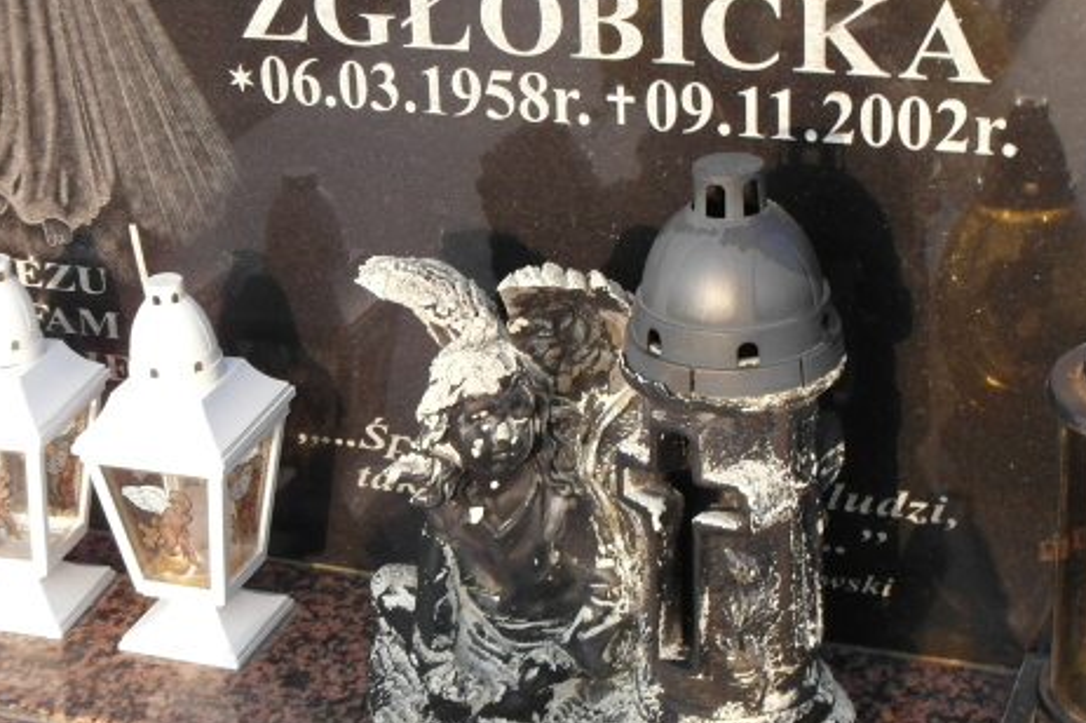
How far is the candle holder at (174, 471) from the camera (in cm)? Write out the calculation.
Opposite edges: (174, 272), (179, 660)
True size ≈ 22.4 cm
Size in the image = √((179 − 174)² + (660 − 272)²) = 388 px
Focal length ≈ 2490 px
Depth = focal length × true size ÷ size in the image = 2490 × 22.4 ÷ 388 = 143.8 cm
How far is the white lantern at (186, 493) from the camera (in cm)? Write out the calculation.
Opposite edges: (173, 272), (173, 661)
True size ≈ 22.4 cm
Size in the image = 661 − 272 = 389 px
Depth = focal length × true size ÷ size in the image = 2490 × 22.4 ÷ 389 = 143.4 cm
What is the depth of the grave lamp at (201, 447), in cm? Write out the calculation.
Opposite edges: (178, 273), (175, 661)
True size ≈ 22.4 cm
Size in the image = √((178 − 175)² + (661 − 273)²) = 388 px
Depth = focal length × true size ÷ size in the image = 2490 × 22.4 ÷ 388 = 143.8 cm
